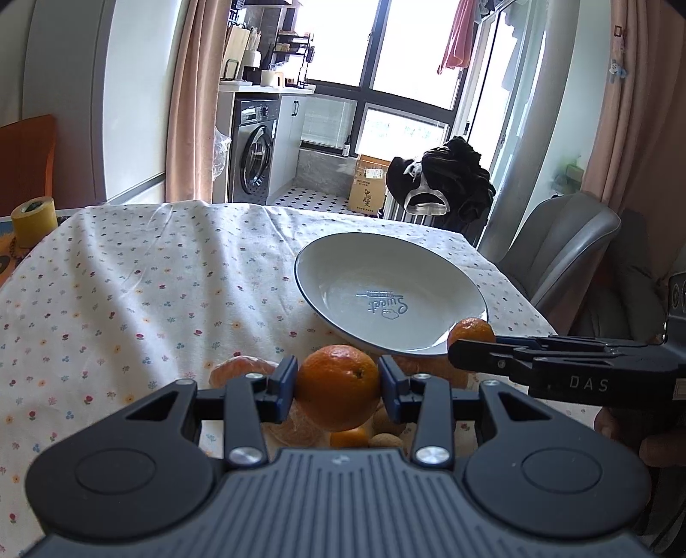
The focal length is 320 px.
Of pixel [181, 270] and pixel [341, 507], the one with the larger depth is pixel [181, 270].
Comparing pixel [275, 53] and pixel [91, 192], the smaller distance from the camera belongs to pixel [91, 192].
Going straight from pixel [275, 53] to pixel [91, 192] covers 2297 mm.
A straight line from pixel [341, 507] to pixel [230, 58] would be 1829 mm long.
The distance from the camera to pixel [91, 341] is 218 mm.
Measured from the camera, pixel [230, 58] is 1280 mm away.
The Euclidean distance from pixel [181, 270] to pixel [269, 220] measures 178 mm.
